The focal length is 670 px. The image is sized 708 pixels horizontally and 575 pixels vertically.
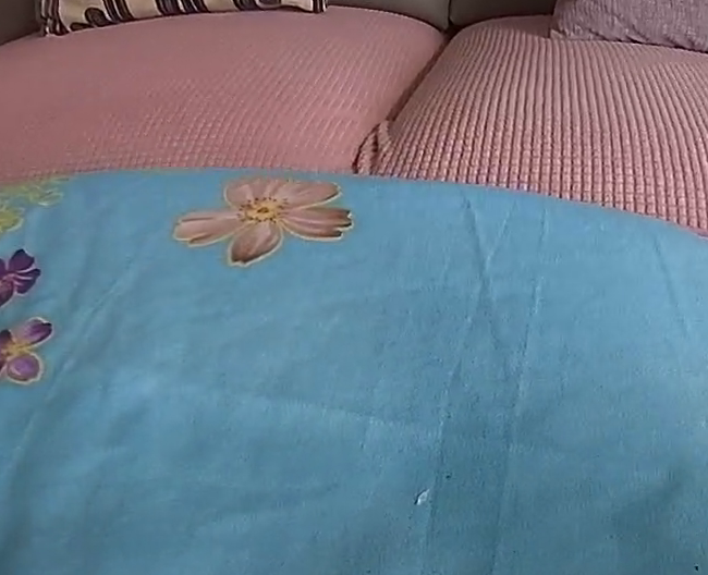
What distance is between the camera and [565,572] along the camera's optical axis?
0.174 m

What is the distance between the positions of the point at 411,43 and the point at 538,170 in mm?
414

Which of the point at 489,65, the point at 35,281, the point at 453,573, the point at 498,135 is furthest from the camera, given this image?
the point at 489,65

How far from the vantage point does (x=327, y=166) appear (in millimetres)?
465

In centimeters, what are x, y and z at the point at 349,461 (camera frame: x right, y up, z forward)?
(-0.2, -5.6, 21.2)

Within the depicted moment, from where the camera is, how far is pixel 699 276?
0.953 feet

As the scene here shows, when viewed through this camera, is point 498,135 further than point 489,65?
No

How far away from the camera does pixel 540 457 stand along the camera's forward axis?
0.689 ft

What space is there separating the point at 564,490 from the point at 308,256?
0.159m

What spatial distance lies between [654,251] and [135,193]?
0.278 meters

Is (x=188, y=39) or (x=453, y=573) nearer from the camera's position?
(x=453, y=573)

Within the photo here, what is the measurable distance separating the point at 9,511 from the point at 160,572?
0.211ft

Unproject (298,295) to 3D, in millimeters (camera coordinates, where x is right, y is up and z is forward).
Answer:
(-23, -3, 283)

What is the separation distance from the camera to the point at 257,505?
19.9cm

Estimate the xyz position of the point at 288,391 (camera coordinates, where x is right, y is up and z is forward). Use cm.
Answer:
(-2.4, -3.7, 23.8)

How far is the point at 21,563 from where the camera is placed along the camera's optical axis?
0.592 feet

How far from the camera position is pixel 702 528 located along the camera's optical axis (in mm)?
183

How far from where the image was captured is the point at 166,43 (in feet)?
2.178

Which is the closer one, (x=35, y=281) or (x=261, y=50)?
(x=35, y=281)

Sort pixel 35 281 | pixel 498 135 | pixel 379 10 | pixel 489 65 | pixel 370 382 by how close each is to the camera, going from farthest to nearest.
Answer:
pixel 379 10 > pixel 489 65 > pixel 498 135 > pixel 35 281 > pixel 370 382

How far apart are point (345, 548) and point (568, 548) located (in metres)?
0.067

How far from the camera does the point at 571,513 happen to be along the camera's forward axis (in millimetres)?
191
